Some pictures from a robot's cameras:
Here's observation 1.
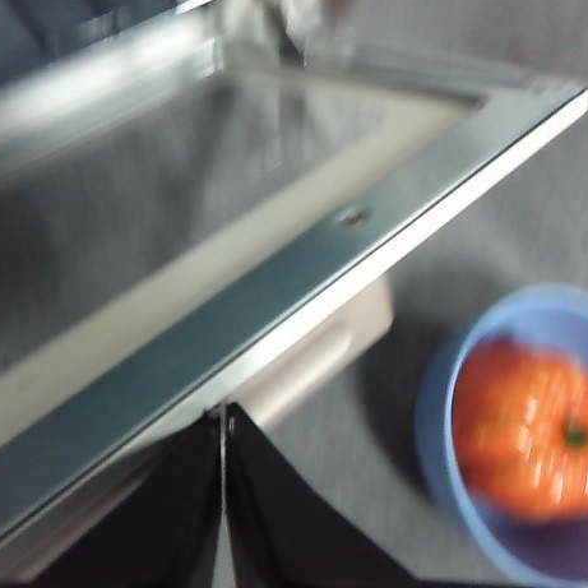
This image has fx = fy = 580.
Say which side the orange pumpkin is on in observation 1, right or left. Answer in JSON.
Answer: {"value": "right"}
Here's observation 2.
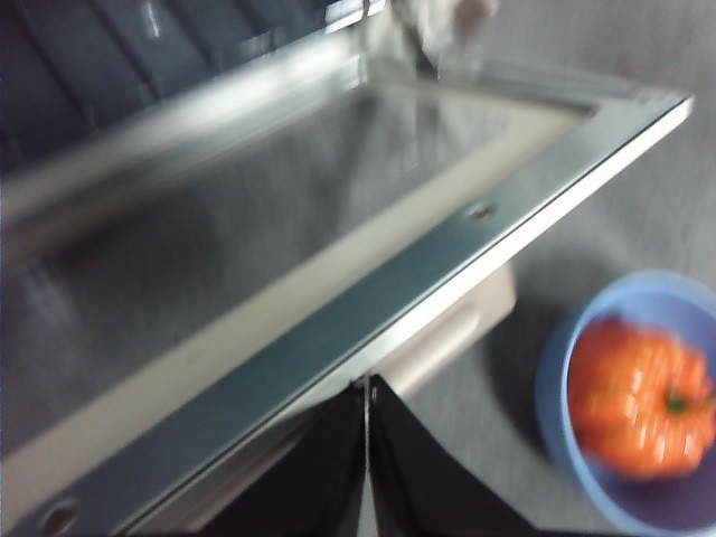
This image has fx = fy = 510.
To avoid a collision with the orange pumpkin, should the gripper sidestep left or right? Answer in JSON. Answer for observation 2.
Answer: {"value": "left"}
